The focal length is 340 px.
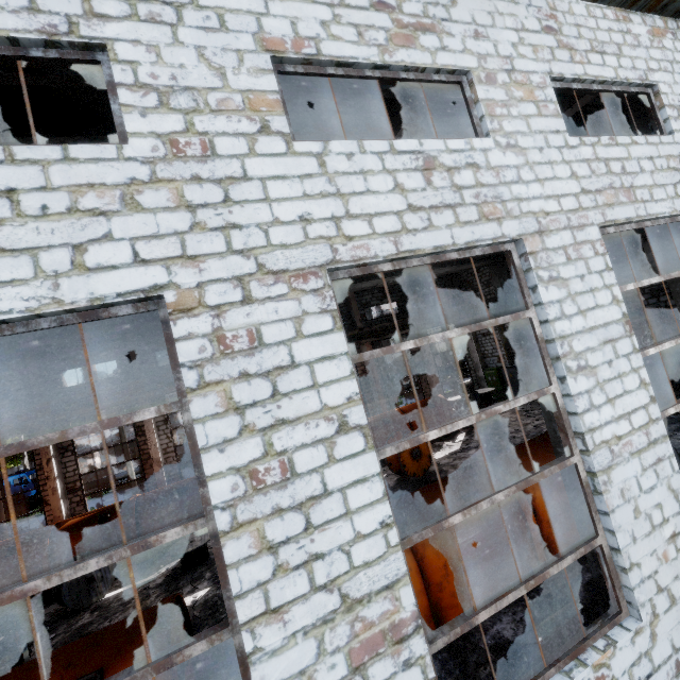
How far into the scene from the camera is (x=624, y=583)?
4.41m

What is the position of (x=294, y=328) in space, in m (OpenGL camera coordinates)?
(-0.46, 0.11, -3.44)

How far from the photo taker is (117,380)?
733 inches

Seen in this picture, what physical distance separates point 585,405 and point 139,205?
5743mm

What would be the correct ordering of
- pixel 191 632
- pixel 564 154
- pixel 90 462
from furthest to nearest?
pixel 90 462 > pixel 191 632 > pixel 564 154

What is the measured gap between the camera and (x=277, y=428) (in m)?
3.24

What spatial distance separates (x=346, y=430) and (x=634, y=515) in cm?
424

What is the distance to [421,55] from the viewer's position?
180 inches

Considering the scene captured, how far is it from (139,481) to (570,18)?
40213 mm

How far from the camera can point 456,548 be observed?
6.76 m

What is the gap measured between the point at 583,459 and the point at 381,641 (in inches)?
133

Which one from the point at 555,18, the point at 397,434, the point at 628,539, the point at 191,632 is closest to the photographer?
the point at 628,539

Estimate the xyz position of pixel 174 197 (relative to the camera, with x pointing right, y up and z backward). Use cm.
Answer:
(-159, 137, -327)

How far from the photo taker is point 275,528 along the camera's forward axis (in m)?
3.10

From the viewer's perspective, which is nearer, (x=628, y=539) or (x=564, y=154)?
(x=628, y=539)

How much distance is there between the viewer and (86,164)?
10.1 ft

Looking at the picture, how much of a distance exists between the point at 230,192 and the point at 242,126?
786 mm

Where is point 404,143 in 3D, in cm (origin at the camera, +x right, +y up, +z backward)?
(80, 245, -426)

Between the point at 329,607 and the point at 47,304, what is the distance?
143 inches

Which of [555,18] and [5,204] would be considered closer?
[5,204]

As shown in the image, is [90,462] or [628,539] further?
[90,462]

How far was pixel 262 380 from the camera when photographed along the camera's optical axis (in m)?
3.26

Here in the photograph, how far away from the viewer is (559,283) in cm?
475
